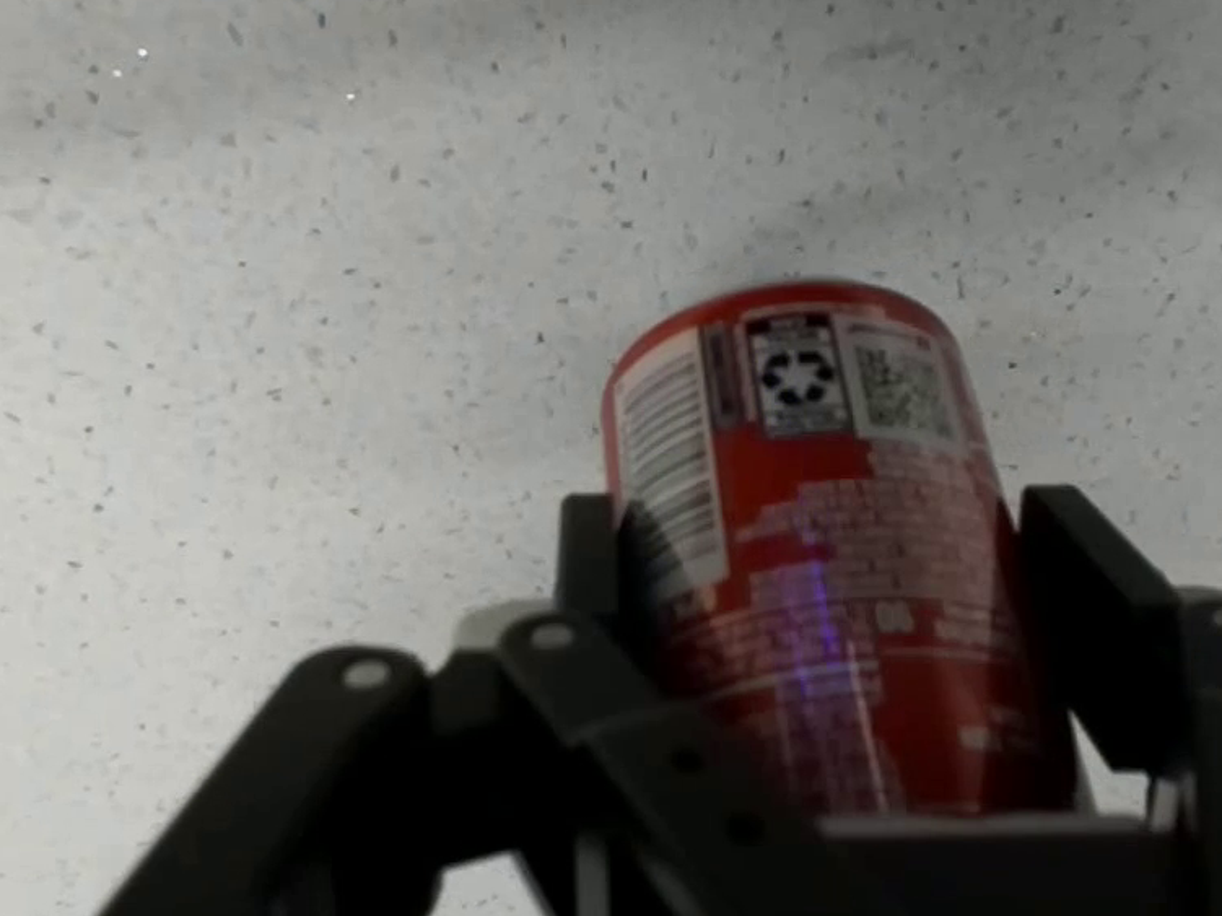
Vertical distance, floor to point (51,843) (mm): 0
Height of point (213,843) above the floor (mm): 185
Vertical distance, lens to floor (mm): 248
